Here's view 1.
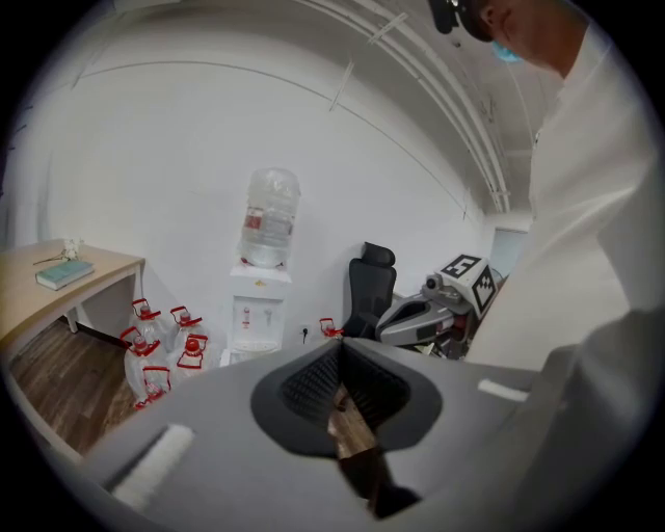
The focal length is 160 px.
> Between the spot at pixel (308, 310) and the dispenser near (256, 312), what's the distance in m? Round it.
0.48 m
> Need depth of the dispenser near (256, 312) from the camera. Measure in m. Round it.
0.72 m
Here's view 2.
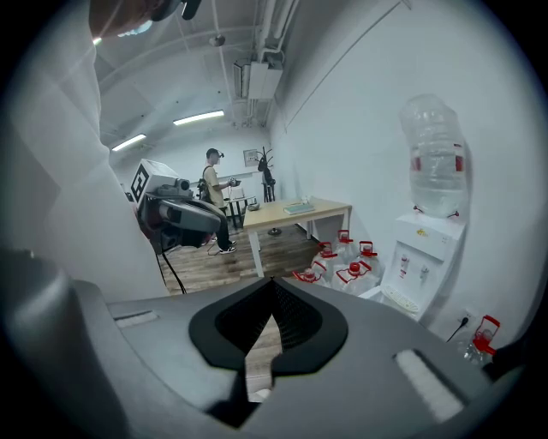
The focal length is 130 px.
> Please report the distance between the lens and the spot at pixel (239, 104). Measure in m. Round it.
2.80 m
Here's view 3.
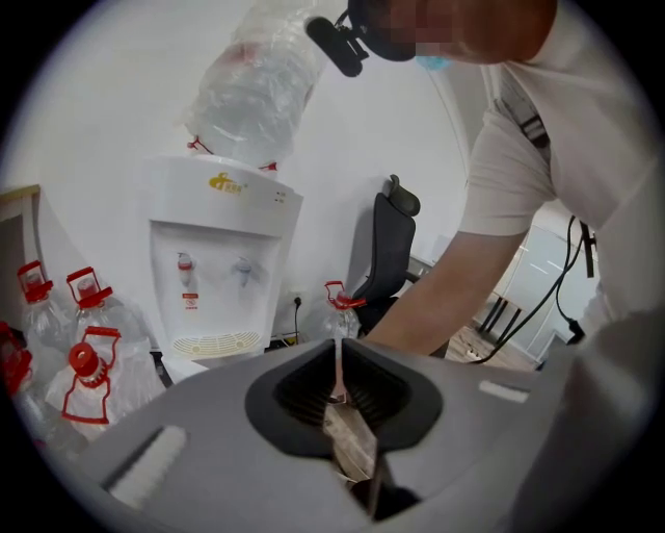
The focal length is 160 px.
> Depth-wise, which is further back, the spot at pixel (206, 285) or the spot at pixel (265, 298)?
The spot at pixel (265, 298)
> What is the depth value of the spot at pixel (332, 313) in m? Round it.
0.64 m
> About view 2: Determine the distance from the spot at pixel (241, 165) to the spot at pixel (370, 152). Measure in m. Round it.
4.12 m
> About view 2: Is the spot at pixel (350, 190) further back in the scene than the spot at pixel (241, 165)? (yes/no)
No
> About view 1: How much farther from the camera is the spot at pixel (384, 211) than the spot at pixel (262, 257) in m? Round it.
0.57 m
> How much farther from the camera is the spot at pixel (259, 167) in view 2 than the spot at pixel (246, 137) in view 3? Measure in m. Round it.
2.26 m
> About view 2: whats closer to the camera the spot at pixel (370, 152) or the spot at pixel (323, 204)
The spot at pixel (370, 152)
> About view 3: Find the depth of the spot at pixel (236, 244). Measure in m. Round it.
0.27 m
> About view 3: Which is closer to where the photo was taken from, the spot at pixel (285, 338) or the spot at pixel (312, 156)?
The spot at pixel (312, 156)
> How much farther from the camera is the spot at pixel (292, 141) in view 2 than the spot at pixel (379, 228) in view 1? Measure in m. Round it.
0.99 m
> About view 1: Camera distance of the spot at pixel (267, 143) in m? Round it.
0.81 m
